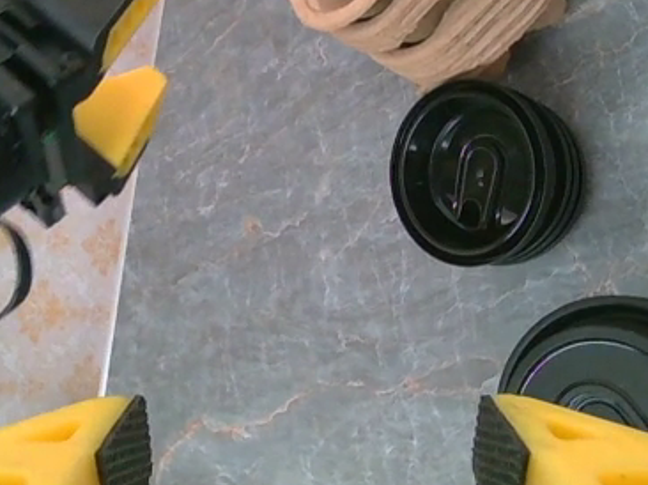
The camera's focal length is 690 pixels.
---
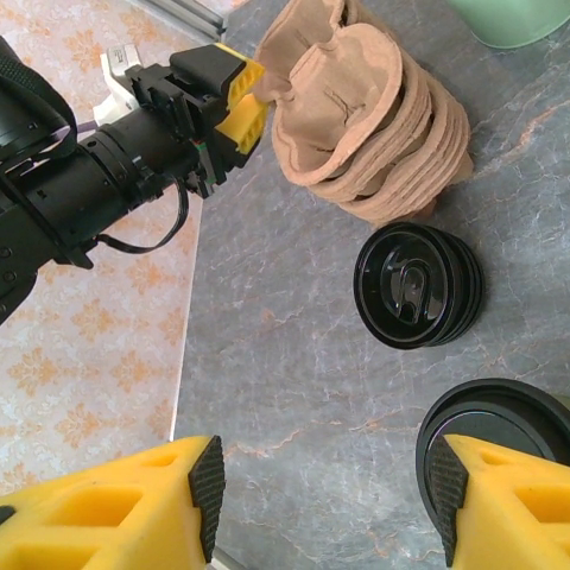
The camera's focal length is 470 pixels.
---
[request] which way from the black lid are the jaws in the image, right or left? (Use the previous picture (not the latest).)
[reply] left
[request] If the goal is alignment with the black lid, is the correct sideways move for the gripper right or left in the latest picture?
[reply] right
